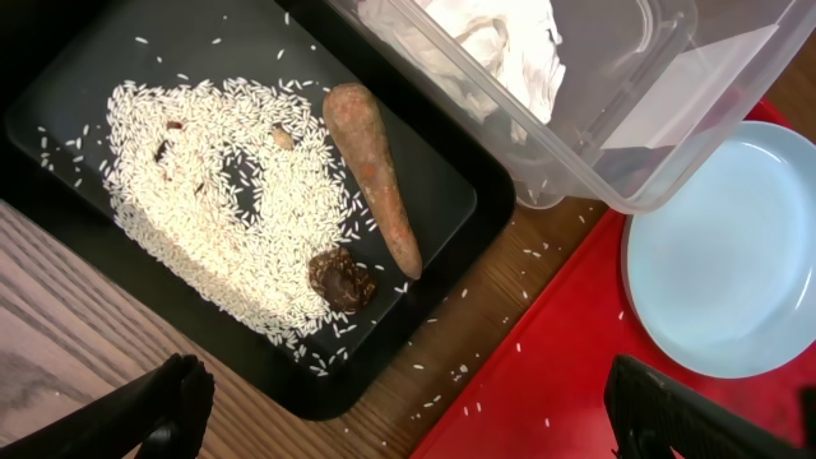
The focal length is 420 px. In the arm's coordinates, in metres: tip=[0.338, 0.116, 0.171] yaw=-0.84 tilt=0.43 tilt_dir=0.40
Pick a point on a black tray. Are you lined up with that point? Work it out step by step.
Black tray: pixel (454, 182)
Going straight down, the gripper lands at: (367, 269)
Offset right in the image ≈ 0.058 m
Offset up in the image ≈ 0.057 m
Image right, in the arm's axes = (cos(yaw), sin(yaw)) = (cos(-0.84), sin(-0.84)) = (0.667, -0.745)
Image up, in the arm's axes = (-sin(yaw), cos(yaw)) = (0.745, 0.667)
Move = offset right · image right + offset up · image up = 0.058 · (0.667, -0.745) + 0.057 · (0.745, 0.667) = (0.081, -0.005) m
Target = tip + move = (0.338, 0.116) + (0.081, -0.005) = (0.419, 0.111) m
Distance to move = √(0.081² + (-0.005)²) = 0.081 m
Lined up (within 0.02 m)? 0.081 ≥ 0.02, so no
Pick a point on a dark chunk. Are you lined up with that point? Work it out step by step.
Dark chunk: pixel (341, 281)
Going straight down, the gripper lands at: (367, 269)
Offset right in the image ≈ -0.017 m
Offset up in the image ≈ -0.004 m
Image right, in the arm's axes = (cos(yaw), sin(yaw)) = (cos(-0.84), sin(-0.84)) = (0.667, -0.745)
Image up, in the arm's axes = (-sin(yaw), cos(yaw)) = (0.745, 0.667)
Move = offset right · image right + offset up · image up = -0.017 · (0.667, -0.745) + (-0.004) · (0.745, 0.667) = (-0.014, 0.010) m
Target = tip + move = (0.338, 0.116) + (-0.014, 0.010) = (0.324, 0.126) m
Distance to move = √((-0.014)² + 0.010²) = 0.017 m
Lined up (within 0.02 m)? 0.017 < 0.02, so yes
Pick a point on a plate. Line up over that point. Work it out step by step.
Plate: pixel (721, 249)
Going straight down, the gripper lands at: (367, 269)
Offset right in the image ≈ 0.266 m
Offset up in the image ≈ 0.011 m
Image right, in the arm's axes = (cos(yaw), sin(yaw)) = (cos(-0.84), sin(-0.84)) = (0.667, -0.745)
Image up, in the arm's axes = (-sin(yaw), cos(yaw)) = (0.745, 0.667)
Move = offset right · image right + offset up · image up = 0.266 · (0.667, -0.745) + 0.011 · (0.745, 0.667) = (0.186, -0.191) m
Target = tip + move = (0.338, 0.116) + (0.186, -0.191) = (0.524, -0.075) m
Distance to move = √(0.186² + (-0.191)²) = 0.267 m
Lined up already (within 0.02 m)? 0.267 ≥ 0.02, so no
